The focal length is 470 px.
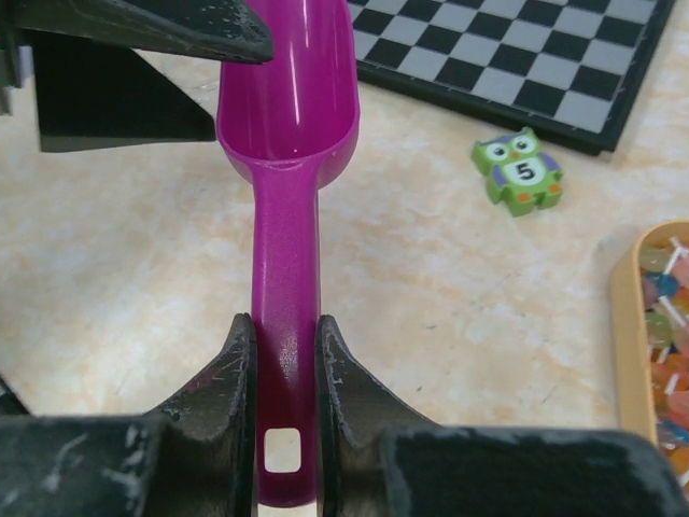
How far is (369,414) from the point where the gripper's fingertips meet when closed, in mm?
74

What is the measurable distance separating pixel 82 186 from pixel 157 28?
0.344 m

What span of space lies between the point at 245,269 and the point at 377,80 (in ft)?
0.723

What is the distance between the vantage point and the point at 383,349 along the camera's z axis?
0.331 meters

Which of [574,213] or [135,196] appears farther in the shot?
[135,196]

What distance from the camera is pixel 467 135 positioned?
420 millimetres

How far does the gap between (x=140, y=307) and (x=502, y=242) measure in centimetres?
28.6

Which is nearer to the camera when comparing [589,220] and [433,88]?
[589,220]

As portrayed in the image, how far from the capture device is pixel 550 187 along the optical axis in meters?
0.367

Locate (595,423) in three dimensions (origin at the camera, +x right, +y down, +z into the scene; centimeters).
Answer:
(15.7, 10.4, 30.3)

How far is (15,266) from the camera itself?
37.9cm

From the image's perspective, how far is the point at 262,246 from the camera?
0.150 metres

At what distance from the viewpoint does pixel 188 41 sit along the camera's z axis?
0.456ft

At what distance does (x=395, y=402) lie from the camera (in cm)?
8.3

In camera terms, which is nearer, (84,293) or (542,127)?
(84,293)

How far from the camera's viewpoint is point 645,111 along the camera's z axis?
16.63 inches

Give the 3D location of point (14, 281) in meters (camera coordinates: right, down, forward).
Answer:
(-0.281, 0.020, 0.372)

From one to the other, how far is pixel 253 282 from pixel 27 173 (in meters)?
0.409

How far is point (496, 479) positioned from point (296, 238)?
0.402 feet

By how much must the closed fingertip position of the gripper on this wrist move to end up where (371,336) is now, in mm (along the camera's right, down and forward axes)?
(35, 34, 188)

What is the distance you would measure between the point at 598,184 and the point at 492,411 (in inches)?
8.16

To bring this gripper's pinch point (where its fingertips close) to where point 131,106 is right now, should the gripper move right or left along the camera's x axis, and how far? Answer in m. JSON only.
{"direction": "left", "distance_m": 0.080}

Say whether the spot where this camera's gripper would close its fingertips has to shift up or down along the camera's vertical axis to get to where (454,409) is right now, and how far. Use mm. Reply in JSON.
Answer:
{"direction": "down", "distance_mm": 78}

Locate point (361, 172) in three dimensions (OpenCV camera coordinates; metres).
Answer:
(0.014, -0.074, 0.406)

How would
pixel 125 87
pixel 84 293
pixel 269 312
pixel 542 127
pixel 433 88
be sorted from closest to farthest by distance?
pixel 269 312 → pixel 125 87 → pixel 84 293 → pixel 542 127 → pixel 433 88

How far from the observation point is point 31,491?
0.029 m

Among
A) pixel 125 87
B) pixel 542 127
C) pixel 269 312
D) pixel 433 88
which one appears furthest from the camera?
pixel 433 88
